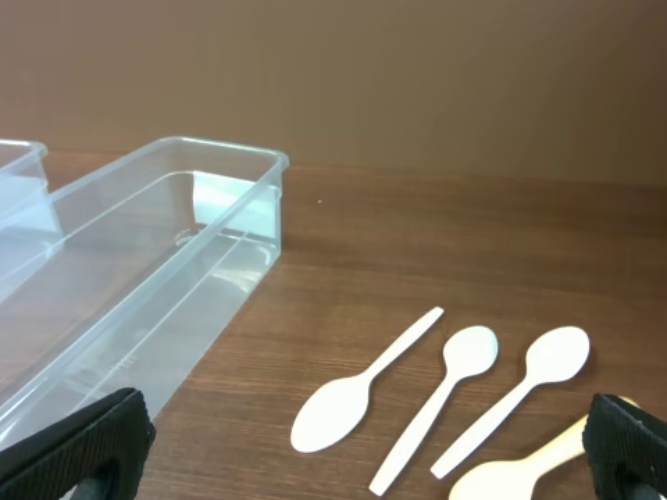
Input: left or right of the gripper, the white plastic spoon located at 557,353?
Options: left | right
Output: right
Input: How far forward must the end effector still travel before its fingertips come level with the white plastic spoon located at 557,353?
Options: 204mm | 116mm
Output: 204mm
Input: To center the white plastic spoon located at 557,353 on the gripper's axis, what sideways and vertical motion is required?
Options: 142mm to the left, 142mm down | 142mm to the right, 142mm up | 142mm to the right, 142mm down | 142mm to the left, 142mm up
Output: 142mm to the right, 142mm down
